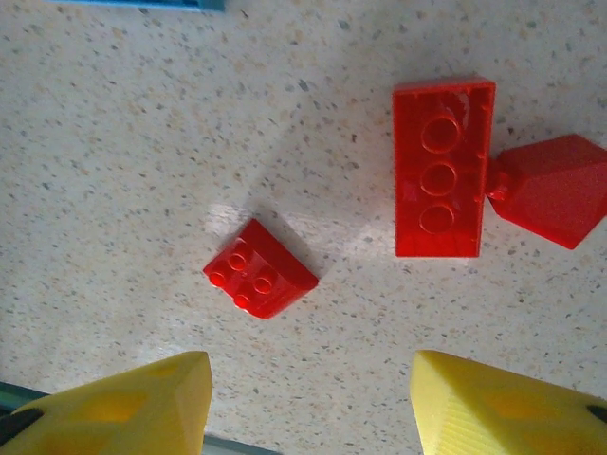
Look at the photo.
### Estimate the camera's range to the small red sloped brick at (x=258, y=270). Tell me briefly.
The camera is separated from the small red sloped brick at (x=258, y=270) by 173 mm.

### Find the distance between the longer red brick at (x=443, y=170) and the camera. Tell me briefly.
The longer red brick at (x=443, y=170) sits 132 mm from the camera.

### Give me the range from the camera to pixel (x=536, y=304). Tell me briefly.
Pixel (x=536, y=304) has a depth from the camera of 172 mm.

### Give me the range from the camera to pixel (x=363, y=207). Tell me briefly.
The distance between the lens and pixel (x=363, y=207) is 168 mm.

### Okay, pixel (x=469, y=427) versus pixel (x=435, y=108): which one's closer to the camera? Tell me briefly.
Depth-wise, of pixel (x=469, y=427) and pixel (x=435, y=108), the nearer is pixel (x=469, y=427).

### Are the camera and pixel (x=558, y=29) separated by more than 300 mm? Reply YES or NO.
NO

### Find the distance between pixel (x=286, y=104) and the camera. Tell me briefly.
Measured from the camera, pixel (x=286, y=104) is 154 mm away.

